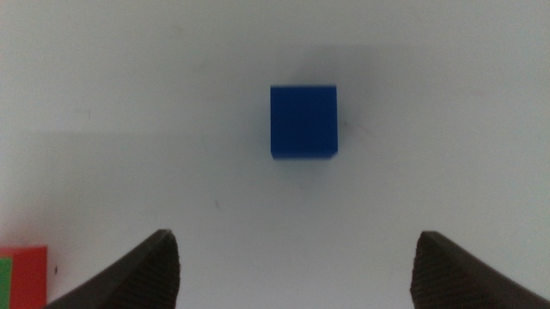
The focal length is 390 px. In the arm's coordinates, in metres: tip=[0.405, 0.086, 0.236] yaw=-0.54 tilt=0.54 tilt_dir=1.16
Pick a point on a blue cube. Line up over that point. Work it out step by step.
Blue cube: pixel (304, 121)
Where the gripper would land: (302, 235)
Error right in the image ≈ 0.002 m
Error up in the image ≈ 0.085 m
Image right, in the arm's axes = (cos(yaw), sin(yaw)) = (cos(-0.54), sin(-0.54)) = (0.858, -0.514)
Image up, in the arm's axes = (-sin(yaw), cos(yaw)) = (0.514, 0.858)
Move = error right × image right + error up × image up = 0.002 × (0.858, -0.514) + 0.085 × (0.514, 0.858) = (0.045, 0.072) m
Goal = tip + move = (0.405, 0.086) + (0.045, 0.072) = (0.450, 0.158) m
Distance to move = √(0.045² + 0.072²) = 0.085 m
Lined up before moving (within 0.02 m)? 0.085 ≥ 0.02, so no
